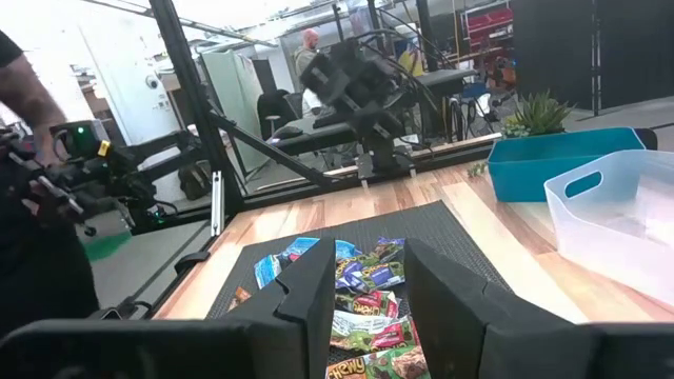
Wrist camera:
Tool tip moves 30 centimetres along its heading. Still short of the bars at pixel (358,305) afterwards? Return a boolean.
false
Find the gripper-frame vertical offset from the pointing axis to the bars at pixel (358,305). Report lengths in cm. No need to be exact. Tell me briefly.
I'd say 18 centimetres down.
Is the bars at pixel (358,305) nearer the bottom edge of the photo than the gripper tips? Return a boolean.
True.
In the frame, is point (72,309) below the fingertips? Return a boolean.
True.
